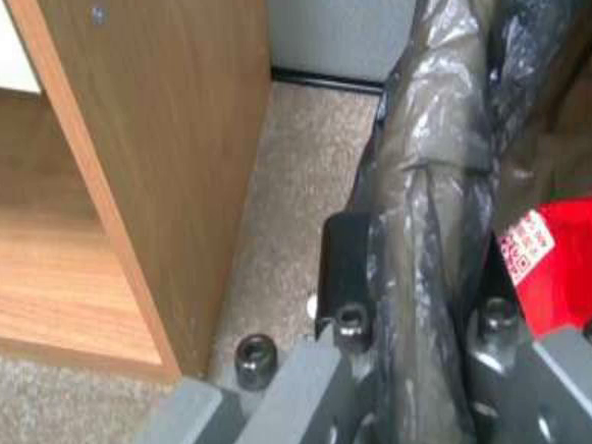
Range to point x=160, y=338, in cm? Depth: 37.0 cm.
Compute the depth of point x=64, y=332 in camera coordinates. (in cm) I'd estimate 41.2 cm.
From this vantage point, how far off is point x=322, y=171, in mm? Point x=322, y=171 sits about 557 mm away.
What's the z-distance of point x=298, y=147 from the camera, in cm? Depth: 57.3 cm.
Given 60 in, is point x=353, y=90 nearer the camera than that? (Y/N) Y
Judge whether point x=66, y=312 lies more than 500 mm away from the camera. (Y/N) N
